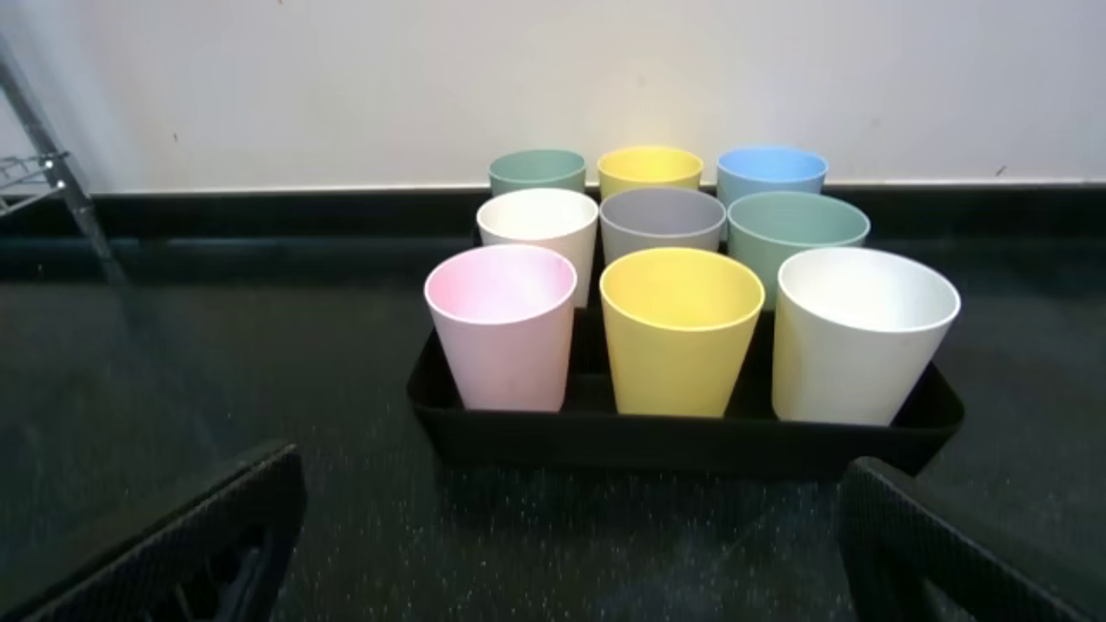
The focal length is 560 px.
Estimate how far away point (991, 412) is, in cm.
29.9
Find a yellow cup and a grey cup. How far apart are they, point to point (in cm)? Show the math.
Yellow cup: pixel (681, 292), depth ~ 29.3 cm
Grey cup: pixel (650, 216), depth ~ 36.2 cm
Offset across the image ~ 5.2 cm
Depth offset = 36.2 - 29.3 = 6.9 cm
Straight-line distance = sqrt(offset across the image**2 + depth offset**2) = sqrt(5.2**2 + 6.9**2) = 8.6 cm
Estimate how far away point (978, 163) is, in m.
0.428
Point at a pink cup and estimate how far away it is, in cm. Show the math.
Pixel: (502, 287)
Edges: (497, 409), (502, 245)
Size in pixels = sqrt((502 - 497)**2 + (409 - 245)**2) = 164 px
Physical size ~ 8.5 cm
Distance = focal length * physical size / size in pixels = 560 * 8.5 / 164 = 29.0 cm
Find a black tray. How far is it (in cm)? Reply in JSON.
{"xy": [747, 443], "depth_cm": 25.5}
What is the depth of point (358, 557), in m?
0.251
